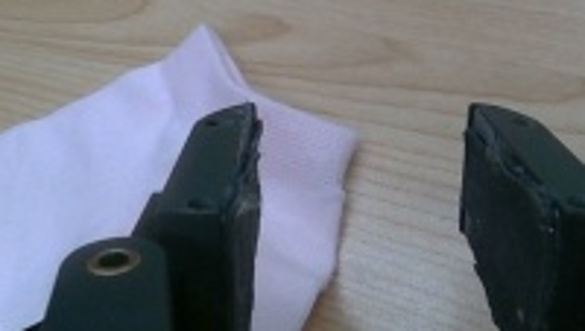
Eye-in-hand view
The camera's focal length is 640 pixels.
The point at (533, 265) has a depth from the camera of 0.08 meters.
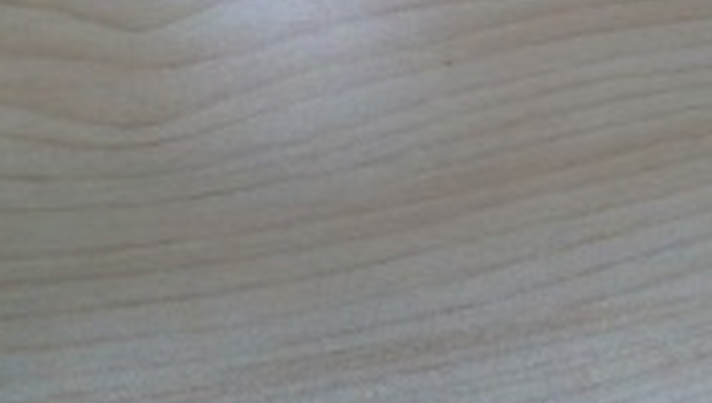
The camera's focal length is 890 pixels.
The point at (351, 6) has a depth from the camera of 0.18 meters.
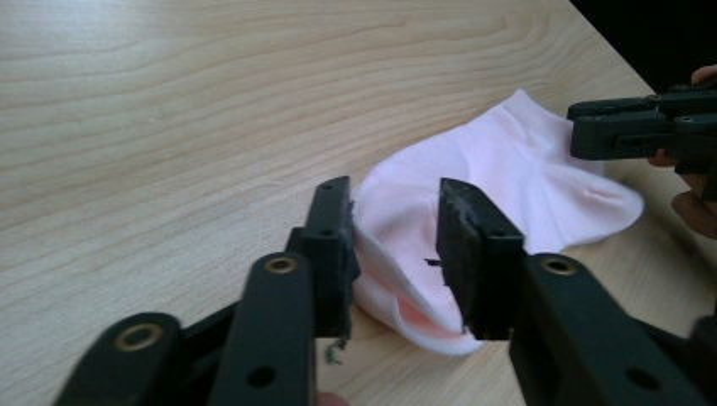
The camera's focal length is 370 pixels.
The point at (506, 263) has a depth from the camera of 0.07 meters.
